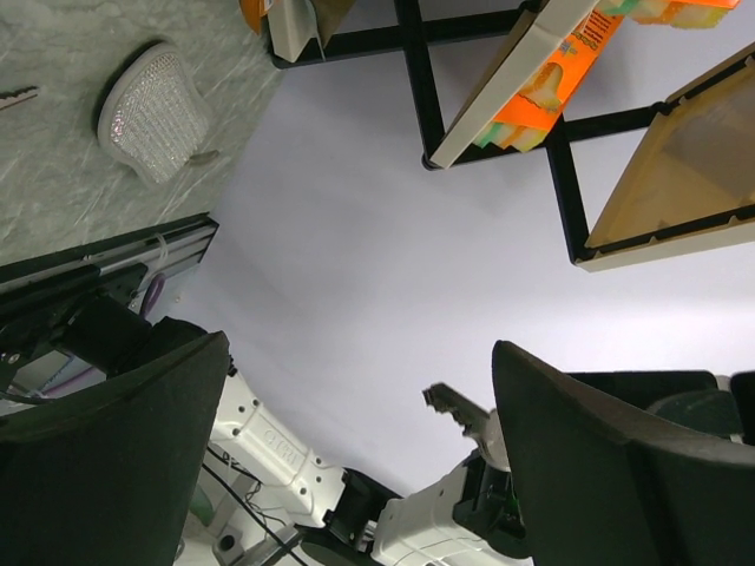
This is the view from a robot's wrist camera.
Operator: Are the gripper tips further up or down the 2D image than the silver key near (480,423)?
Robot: Up
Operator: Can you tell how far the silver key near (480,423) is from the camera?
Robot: 14.9 centimeters
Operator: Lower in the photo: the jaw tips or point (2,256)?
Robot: The jaw tips
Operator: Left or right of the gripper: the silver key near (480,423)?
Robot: Right
